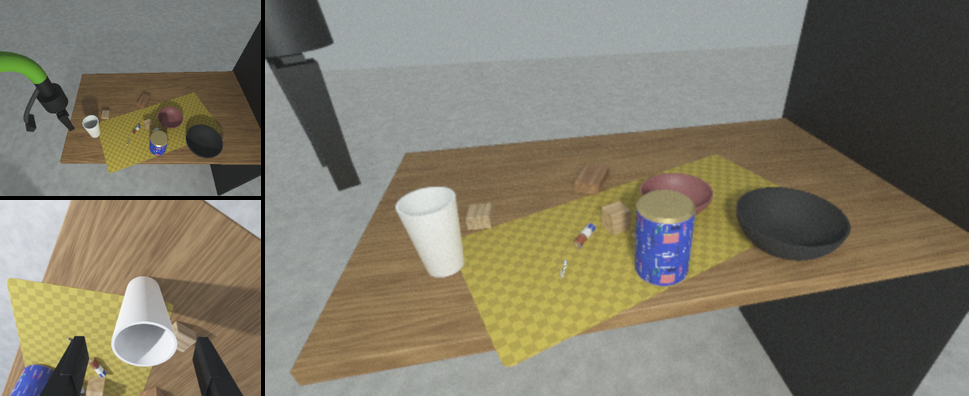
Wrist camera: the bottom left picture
<question>What lateral correction lines the TCP up with the cube seen at (95,386)?
(A) right by 8 cm
(B) left by 8 cm</question>
<answer>B</answer>
<question>For the next grasp on the block seen at (183,336), shift left or shift right?
(A) left
(B) right</question>
<answer>B</answer>
<question>By how much, and which way, is the battery seen at (97,367) off to the side of the gripper?
(A) right by 8 cm
(B) left by 8 cm</question>
<answer>B</answer>
